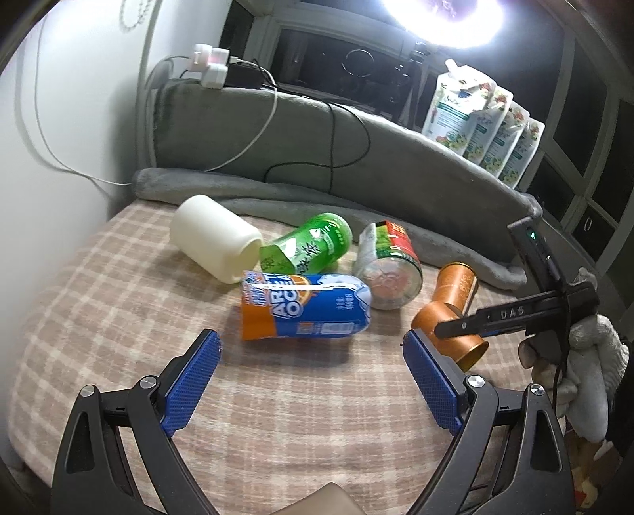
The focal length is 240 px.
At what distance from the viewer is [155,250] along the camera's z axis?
270mm

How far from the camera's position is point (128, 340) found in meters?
0.173

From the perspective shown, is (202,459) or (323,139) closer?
(202,459)

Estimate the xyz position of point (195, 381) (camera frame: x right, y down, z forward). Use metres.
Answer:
(-0.047, 0.047, 0.081)

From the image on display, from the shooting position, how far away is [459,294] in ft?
0.905

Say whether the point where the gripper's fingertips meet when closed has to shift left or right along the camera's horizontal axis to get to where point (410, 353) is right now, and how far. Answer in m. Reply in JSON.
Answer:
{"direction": "right", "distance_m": 0.046}

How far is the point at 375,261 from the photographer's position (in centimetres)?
25.6

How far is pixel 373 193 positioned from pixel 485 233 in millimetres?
265

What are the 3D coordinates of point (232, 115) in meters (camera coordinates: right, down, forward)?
(-0.125, -0.231, 0.315)

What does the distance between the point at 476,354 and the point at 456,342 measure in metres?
0.052

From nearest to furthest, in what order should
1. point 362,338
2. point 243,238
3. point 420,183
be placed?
point 243,238
point 362,338
point 420,183

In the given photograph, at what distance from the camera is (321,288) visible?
215 mm

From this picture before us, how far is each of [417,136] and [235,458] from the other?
1.533 feet

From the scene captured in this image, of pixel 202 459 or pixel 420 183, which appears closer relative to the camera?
pixel 202 459

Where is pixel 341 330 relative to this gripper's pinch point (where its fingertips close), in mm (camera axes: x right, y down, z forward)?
(27, 27, 87)

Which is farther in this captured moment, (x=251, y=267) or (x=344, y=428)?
(x=251, y=267)

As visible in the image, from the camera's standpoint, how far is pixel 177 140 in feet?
1.102

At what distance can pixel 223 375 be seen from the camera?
0.186 meters

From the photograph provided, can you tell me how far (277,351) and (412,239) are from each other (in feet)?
0.963

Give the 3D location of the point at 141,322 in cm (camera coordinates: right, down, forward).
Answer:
(-17.0, 5.8, 19.4)

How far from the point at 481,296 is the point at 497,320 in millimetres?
296

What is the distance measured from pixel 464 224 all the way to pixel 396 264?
0.271 m

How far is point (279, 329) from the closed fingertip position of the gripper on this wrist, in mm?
78

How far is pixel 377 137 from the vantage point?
1.078ft

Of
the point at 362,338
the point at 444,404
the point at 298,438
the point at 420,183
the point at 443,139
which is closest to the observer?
the point at 444,404

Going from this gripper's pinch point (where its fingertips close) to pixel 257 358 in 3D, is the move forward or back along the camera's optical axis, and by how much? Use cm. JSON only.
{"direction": "forward", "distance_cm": 7.9}

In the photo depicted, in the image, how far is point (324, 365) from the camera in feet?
0.732
